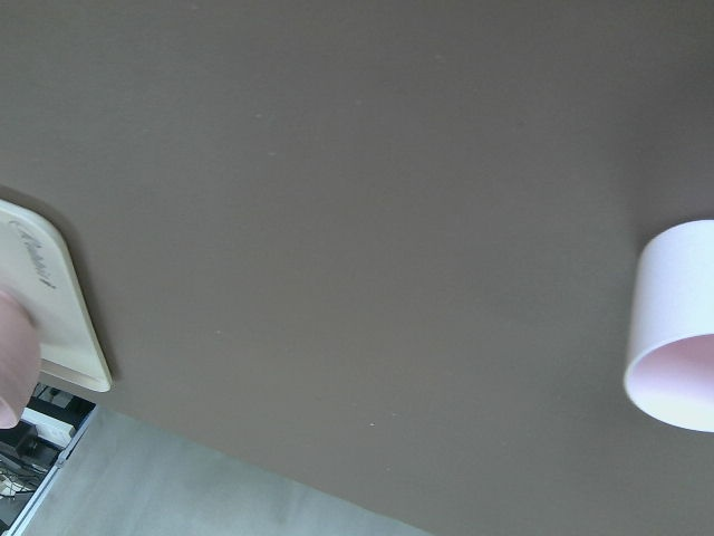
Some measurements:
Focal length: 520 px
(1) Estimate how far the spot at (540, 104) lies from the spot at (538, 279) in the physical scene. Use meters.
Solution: approx. 0.117 meters
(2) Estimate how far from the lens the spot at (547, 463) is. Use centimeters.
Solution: approx. 48.0 centimeters
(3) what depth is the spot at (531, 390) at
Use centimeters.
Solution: approx. 40.7 centimeters
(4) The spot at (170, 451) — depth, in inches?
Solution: approx. 48.4 inches
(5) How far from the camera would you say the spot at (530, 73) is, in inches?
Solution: approx. 9.3 inches
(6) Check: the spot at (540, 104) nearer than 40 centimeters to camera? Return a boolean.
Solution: true
